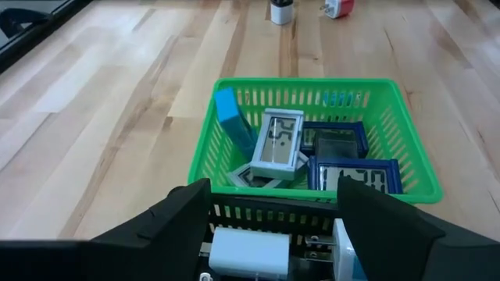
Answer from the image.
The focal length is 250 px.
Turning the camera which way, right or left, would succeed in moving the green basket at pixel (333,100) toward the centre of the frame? Right
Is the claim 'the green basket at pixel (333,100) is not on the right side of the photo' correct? No
